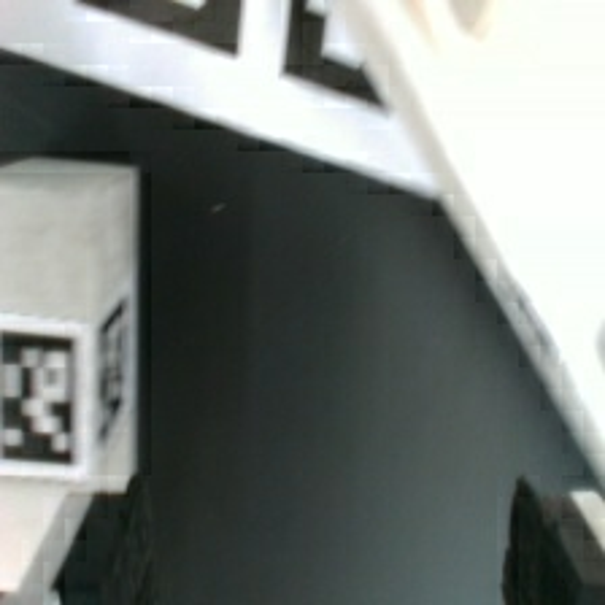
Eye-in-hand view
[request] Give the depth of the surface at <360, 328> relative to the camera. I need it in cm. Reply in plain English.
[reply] 14.6 cm.
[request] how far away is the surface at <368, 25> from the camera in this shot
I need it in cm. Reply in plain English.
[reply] About 12.9 cm.
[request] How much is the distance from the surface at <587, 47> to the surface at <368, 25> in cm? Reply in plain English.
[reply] The distance is about 7.1 cm.
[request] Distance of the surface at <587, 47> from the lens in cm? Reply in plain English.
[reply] It's 13.6 cm away.
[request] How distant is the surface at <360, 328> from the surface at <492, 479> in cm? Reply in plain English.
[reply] That's roughly 6.0 cm.
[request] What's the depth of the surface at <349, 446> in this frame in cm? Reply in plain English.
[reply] I'd say 15.3 cm.
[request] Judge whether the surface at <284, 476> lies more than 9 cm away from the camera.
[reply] Yes
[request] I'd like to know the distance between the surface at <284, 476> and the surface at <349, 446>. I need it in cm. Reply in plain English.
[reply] The distance is about 2.4 cm.
